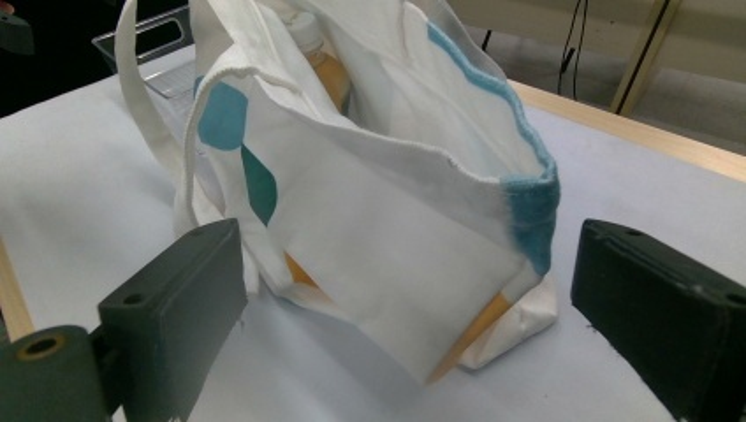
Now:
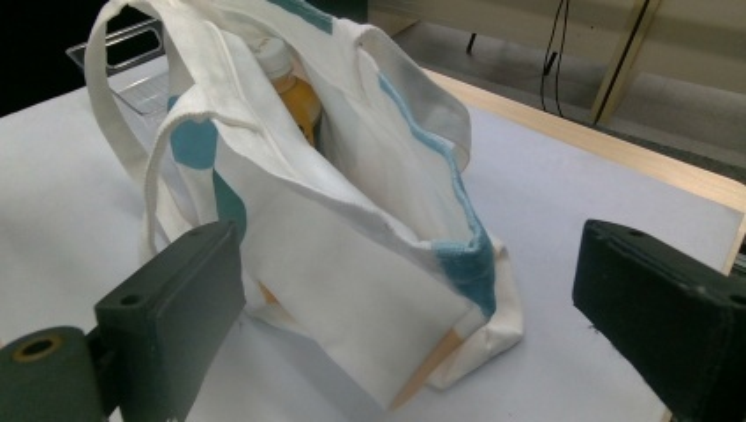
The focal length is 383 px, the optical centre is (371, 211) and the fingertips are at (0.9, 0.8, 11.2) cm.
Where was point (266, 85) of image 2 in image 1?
[299, 54]
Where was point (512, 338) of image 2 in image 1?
[546, 319]
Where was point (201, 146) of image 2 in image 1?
[229, 122]
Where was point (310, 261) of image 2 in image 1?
[343, 232]
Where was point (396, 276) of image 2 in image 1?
[440, 237]
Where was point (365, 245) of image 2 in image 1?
[406, 205]
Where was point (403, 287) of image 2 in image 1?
[446, 251]
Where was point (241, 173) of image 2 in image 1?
[273, 144]
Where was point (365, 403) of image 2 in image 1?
[395, 383]
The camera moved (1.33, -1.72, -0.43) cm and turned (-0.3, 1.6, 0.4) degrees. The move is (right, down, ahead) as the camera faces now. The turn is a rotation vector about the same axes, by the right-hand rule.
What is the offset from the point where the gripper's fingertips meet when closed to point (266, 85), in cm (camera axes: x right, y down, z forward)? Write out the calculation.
In image 1: (299, 54)
Lens distortion: small
Corrected for the turn = (299, 54) rotated by (0.3, -1.6, -0.4) degrees = (287, 51)
Shift in y = 51 − 85 = -34 px
Pixels from centre = 51 − 211 = -160 px
Depth = (focal length × move down − pixels from centre × move ahead) ÷ shift = (383 × (-1.72) − (-160) × (-0.43)) ÷ (-34) = (-658.76 − 68.8) ÷ (-34) = -727.56 ÷ (-34) = 21.4 cm
Right of the camera = (x − centre x) × depth ÷ focal length = (266 − 371) × 21.4 ÷ 383 = -5.9 cm
Down from the camera = (y − centre y) × depth ÷ focal length = (85 − 211) × 21.4 ÷ 383 = -7.0 cm
From the fingertips = (right, down, depth) − fingertips = (-5.9, -7.0, 21.4) − (0.9, 0.8, 11.2) = (-6.8, -7.8, 10.2) cm
Between the fingers? no
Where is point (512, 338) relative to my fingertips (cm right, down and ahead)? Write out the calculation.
In image 1: (546, 319)
Lens distortion: small
Corrected for the turn = (546, 319) rotated by (0.3, -1.6, -0.4) degrees = (534, 314)
Shift in y = 314 − 338 = -24 px
Pixels from centre = 314 − 211 = 103 px
Depth = (focal length × move down − pixels from centre × move ahead) ÷ shift = (383 × (-1.72) − 103 × (-0.43)) ÷ (-24) = (-658.76 − (-44.29)) ÷ (-24) = -614.47 ÷ (-24) = 25.6 cm
Right of the camera = (x − centre x) × depth ÷ focal length = (512 − 371) × 25.6 ÷ 383 = 9.4 cm
Down from the camera = (y − centre y) × depth ÷ focal length = (338 − 211) × 25.6 ÷ 383 = 8.5 cm
From the fingertips = (right, down, depth) − fingertips = (9.4, 8.5, 25.6) − (0.9, 0.8, 11.2) = (8.5, 7.7, 14.4) cm
Between the fingers? no
